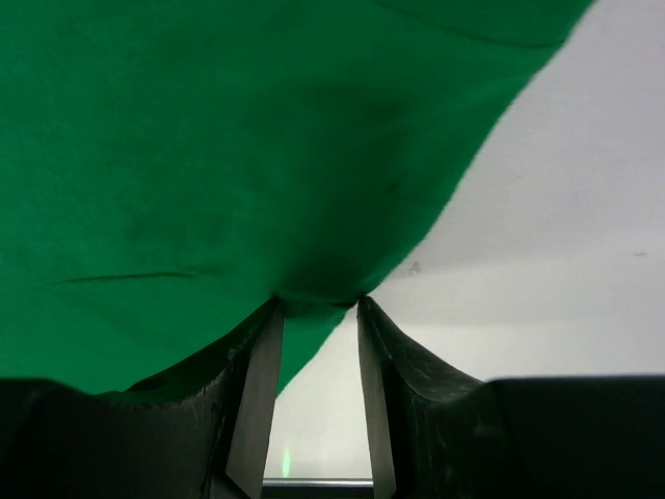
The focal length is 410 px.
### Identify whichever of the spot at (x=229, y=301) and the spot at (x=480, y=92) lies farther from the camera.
spot at (x=229, y=301)

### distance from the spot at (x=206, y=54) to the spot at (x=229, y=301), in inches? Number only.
3.6

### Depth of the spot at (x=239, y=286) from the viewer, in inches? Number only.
6.1

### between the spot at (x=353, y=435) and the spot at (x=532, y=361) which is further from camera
spot at (x=353, y=435)

